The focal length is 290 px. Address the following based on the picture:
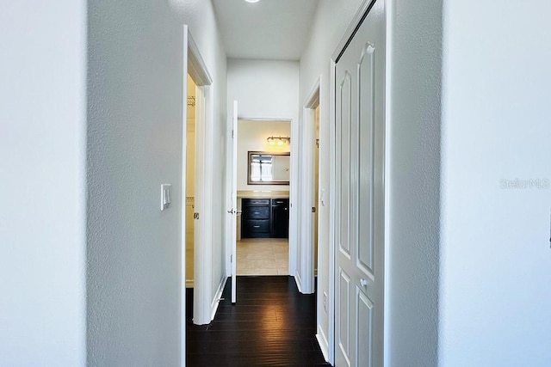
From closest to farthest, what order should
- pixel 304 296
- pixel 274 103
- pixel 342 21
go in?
1. pixel 342 21
2. pixel 304 296
3. pixel 274 103

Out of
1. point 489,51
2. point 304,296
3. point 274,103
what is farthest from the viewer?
point 274,103

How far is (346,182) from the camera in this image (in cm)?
166

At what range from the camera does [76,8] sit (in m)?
0.69

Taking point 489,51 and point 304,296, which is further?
point 304,296

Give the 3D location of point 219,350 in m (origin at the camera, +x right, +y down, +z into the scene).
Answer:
(-0.41, 1.22, 2.10)

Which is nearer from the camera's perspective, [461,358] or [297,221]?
[461,358]

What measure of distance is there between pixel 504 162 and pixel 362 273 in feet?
2.61

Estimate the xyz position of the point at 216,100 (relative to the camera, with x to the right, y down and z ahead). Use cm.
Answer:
(-56, -80, 275)

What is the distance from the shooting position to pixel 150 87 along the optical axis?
1103 millimetres

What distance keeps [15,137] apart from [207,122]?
5.95 feet

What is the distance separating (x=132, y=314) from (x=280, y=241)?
4.77 m

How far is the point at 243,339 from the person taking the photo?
224 centimetres

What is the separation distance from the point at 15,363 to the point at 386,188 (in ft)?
3.97

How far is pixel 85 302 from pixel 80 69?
579 mm

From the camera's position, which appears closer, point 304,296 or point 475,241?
point 475,241

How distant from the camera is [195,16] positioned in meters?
1.87

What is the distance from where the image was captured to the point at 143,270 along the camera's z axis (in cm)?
106

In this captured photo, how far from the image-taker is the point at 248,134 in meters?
6.21

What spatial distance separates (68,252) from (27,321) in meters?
0.21

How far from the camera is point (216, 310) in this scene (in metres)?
2.72

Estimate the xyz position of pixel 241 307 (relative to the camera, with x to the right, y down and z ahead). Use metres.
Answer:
(-0.33, 1.21, 2.81)

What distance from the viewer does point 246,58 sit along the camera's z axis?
11.7ft
